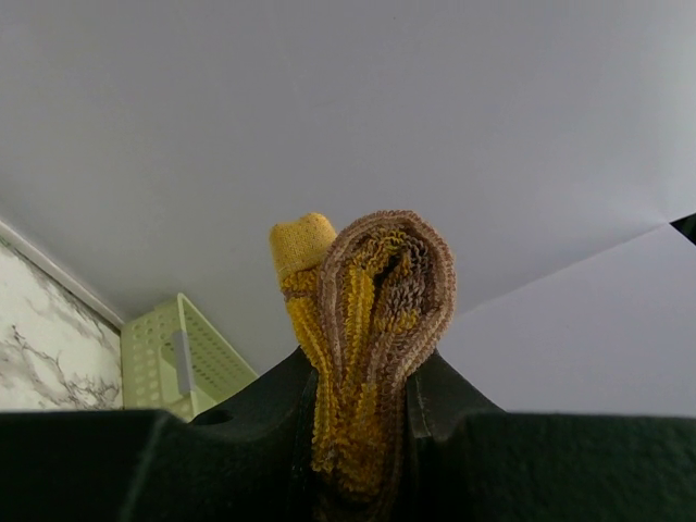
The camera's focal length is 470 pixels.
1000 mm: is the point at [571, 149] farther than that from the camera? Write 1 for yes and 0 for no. 0
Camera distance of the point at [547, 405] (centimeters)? Estimated at 74.5 cm.
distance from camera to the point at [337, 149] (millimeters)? It's 518 mm away.
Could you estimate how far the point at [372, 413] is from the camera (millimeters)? Looks like 89 mm.
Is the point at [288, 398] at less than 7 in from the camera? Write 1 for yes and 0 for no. 1
